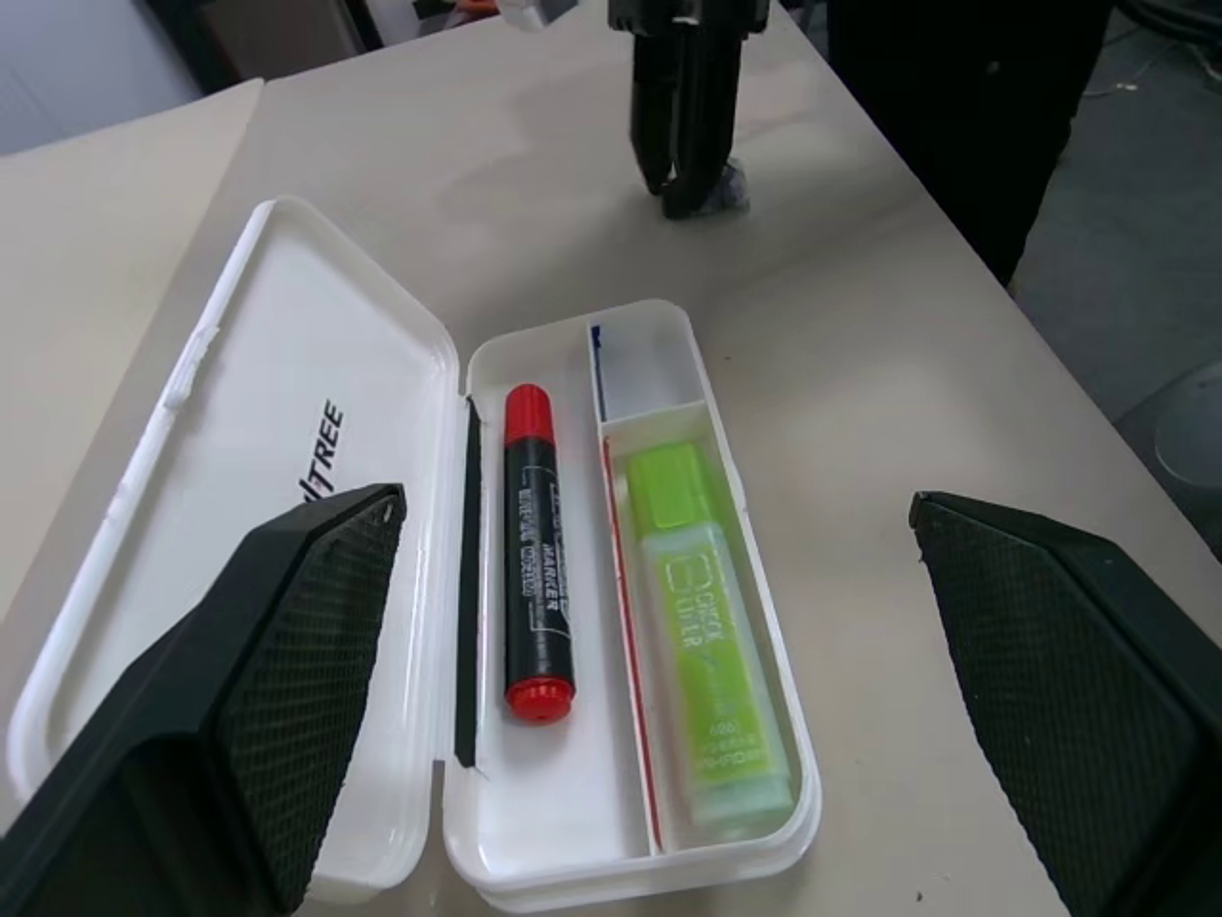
The direct distance between the lime-green marker at (711,640) and the red marker at (533,553) works out to six centimetres.
